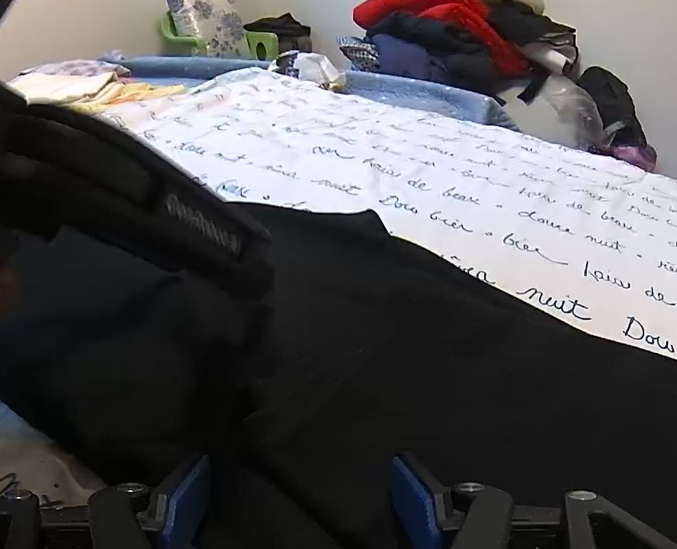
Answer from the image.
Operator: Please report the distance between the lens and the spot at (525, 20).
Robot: about 1.746 m
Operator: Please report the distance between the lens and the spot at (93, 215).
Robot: about 0.103 m
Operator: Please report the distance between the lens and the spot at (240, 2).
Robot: about 2.633 m
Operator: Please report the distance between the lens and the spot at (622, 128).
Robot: about 1.817 m
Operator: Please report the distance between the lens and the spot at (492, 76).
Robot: about 1.726 m
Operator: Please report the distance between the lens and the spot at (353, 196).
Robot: about 0.401 m
